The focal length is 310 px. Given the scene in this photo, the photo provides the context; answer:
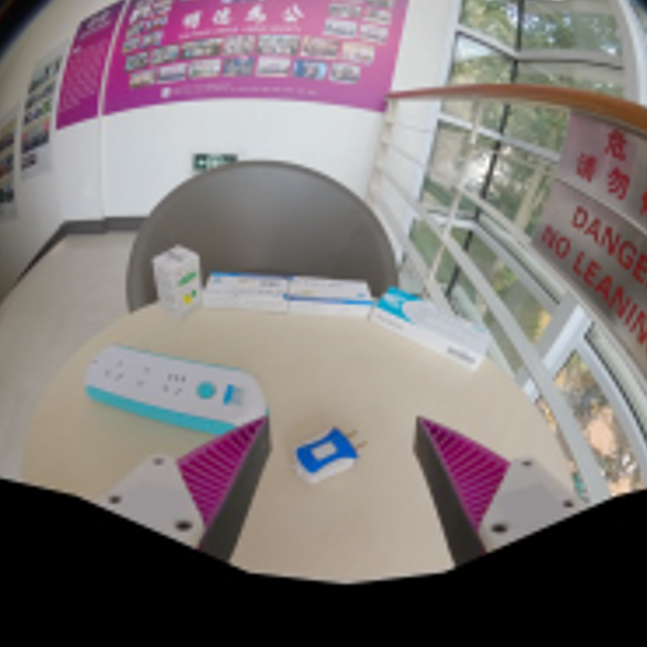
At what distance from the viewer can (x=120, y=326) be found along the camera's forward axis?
32.8 centimetres

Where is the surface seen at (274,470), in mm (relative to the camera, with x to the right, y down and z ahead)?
(-42, 122, 232)

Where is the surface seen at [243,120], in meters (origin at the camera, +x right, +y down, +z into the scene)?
(-0.578, -1.362, 1.696)

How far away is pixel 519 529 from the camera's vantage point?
0.06 meters

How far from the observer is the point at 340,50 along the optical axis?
4.508 feet

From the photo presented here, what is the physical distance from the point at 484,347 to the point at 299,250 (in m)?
0.76

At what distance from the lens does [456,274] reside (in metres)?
2.67

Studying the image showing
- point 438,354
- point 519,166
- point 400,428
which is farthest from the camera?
point 519,166

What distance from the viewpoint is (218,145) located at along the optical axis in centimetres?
179.8

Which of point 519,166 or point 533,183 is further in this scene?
point 519,166

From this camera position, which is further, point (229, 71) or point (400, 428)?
point (229, 71)

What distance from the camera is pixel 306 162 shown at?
1920mm

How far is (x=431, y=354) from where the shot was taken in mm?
363

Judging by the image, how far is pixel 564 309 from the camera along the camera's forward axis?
1074mm

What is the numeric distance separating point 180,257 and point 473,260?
2468mm

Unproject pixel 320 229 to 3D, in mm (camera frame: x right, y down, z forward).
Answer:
(-14, -308, 969)

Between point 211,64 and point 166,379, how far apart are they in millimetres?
2197

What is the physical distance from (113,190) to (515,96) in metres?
2.71

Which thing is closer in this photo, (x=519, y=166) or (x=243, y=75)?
(x=243, y=75)

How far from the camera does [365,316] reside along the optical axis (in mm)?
403

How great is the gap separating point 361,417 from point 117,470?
0.24 m

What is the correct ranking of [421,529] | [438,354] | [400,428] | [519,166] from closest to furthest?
[421,529]
[400,428]
[438,354]
[519,166]

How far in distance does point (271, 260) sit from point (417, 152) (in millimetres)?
1575
